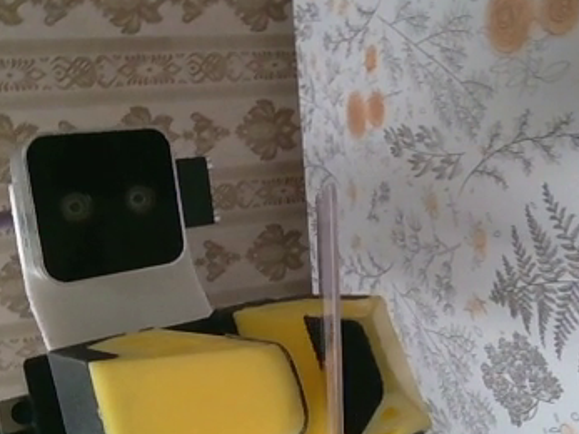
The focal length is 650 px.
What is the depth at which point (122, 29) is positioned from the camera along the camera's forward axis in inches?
27.02

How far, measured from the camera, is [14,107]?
0.664 meters

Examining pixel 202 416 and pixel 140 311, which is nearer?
pixel 202 416

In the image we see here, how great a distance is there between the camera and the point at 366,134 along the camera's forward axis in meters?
0.537

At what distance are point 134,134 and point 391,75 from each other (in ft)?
1.048

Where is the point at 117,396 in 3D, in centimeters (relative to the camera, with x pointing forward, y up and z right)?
(11.7, -3.2, -3.0)

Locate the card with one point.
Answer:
[327, 306]

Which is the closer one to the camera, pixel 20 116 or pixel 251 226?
pixel 20 116

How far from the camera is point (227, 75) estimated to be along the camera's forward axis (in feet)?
2.375

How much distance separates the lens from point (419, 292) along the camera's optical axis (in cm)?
47.6

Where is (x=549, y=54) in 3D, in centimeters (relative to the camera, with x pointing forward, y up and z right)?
(31.6, 8.1, 12.9)

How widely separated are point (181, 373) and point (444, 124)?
13.23 inches

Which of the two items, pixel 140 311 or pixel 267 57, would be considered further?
pixel 267 57

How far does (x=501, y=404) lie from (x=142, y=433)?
32.6 centimetres

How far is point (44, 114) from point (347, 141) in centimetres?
31.5

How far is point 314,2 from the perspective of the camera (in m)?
0.612

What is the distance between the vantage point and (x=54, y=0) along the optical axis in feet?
2.177

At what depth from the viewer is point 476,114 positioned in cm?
38.2
